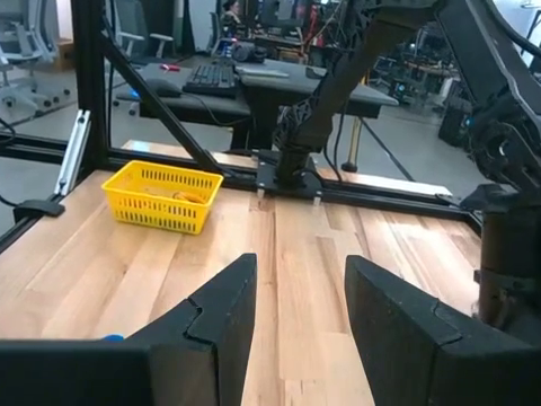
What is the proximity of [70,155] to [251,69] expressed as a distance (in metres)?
0.597

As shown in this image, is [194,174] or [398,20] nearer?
[398,20]

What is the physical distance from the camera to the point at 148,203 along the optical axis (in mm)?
510

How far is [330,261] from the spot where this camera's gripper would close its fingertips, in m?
0.432

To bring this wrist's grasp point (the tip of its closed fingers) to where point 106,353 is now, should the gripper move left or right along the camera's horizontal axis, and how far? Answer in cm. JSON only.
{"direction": "left", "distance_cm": 2.7}

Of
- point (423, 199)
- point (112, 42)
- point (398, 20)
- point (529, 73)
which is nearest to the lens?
point (529, 73)

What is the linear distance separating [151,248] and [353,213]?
37.1 cm

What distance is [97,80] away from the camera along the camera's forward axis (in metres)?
0.605

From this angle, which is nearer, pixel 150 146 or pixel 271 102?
pixel 150 146

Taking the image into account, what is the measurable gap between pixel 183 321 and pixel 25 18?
4.053 meters

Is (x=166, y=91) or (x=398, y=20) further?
(x=166, y=91)

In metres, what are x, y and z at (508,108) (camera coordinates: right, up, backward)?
(0.188, 0.074, -0.283)

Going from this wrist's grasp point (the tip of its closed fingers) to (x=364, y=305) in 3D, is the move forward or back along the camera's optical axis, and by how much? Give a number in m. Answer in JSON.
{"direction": "back", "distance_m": 0.021}

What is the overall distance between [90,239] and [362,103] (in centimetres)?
81.9

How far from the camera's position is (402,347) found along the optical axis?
69 millimetres

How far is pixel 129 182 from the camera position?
0.577 meters

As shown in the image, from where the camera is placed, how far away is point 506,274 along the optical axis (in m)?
0.289

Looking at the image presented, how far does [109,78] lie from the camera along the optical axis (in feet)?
2.028

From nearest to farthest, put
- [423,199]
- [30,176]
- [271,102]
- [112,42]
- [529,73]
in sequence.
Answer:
[529,73]
[112,42]
[423,199]
[271,102]
[30,176]

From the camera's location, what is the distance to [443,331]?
0.202 ft

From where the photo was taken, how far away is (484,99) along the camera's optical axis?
1.018 ft

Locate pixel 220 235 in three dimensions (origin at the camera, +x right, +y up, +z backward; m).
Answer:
(-0.075, -0.048, -0.544)

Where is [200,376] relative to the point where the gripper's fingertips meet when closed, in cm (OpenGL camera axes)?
(-2.1, -0.5, 6.0)

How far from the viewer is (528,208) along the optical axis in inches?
10.72

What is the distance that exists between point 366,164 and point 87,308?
343.7 cm

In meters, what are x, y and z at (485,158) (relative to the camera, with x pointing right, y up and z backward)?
(0.173, 0.036, -0.291)

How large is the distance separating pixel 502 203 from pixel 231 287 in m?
0.289
